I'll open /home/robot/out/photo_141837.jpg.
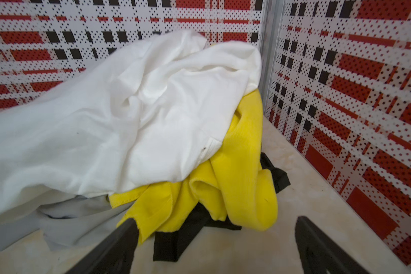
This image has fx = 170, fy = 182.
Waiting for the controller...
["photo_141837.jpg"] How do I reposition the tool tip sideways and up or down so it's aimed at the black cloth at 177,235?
left: 46 mm; down: 104 mm

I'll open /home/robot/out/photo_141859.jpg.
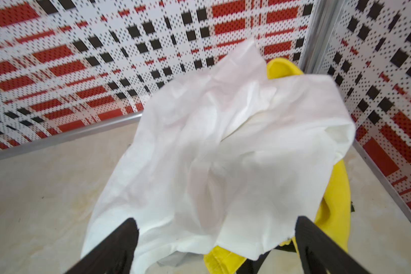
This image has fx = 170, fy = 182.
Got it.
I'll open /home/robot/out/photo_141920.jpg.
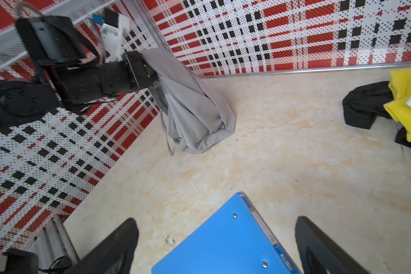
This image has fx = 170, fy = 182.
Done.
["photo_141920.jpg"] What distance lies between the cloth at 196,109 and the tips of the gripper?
354 mm

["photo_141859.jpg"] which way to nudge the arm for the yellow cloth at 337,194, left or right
right

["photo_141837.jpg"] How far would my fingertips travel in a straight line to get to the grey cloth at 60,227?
207 mm

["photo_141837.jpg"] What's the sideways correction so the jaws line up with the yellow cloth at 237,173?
right: 20 mm

